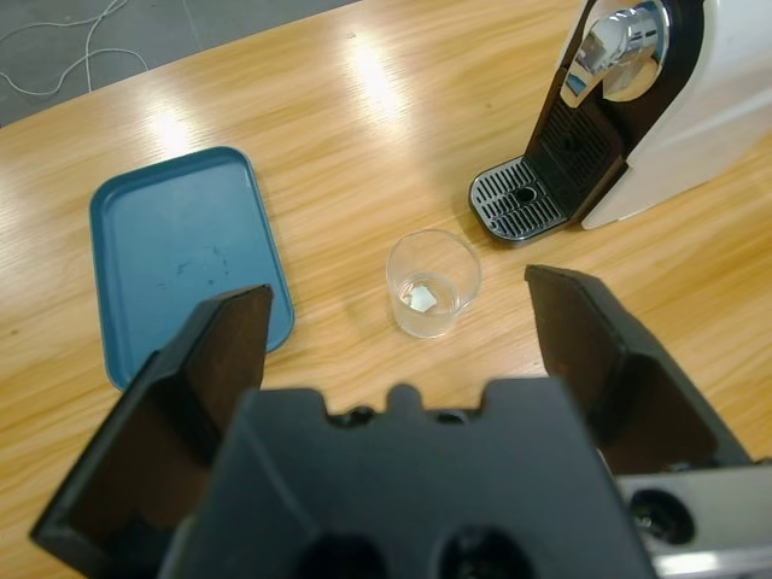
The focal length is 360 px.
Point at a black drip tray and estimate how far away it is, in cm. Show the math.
Pixel: (510, 202)
Edge pixels: (488, 170), (536, 236)
Span in the image = √((536 - 488)² + (236 - 170)²) = 82 px
Real span ≈ 8.3 cm
Depth = focal length × real span / span in the image = 360 × 8.3 / 82 = 36.4 cm
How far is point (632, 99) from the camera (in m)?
0.230
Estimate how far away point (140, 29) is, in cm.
150.7
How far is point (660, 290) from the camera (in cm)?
34.4
